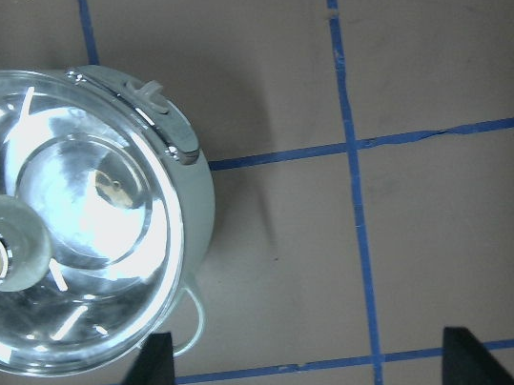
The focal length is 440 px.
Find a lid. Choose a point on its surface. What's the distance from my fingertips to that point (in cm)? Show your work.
Where the fingertips would meet: pixel (305, 342), depth ≈ 16.0 cm
Lid: pixel (54, 145), depth ≈ 41.1 cm
Ahead = object depth - fingertip depth = 41.1 - 16.0 = 25.1 cm
Right of the fingertips ≈ -21.7 cm
Down from the fingertips ≈ -8.9 cm
Straight-line distance = sqrt(ahead^2 + right^2 + down^2) = sqrt(25.1^2 + (-21.7)^2 + (-8.9)^2) = 34.4 cm
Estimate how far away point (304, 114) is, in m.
0.44
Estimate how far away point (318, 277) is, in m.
0.47
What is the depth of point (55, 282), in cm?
43.2
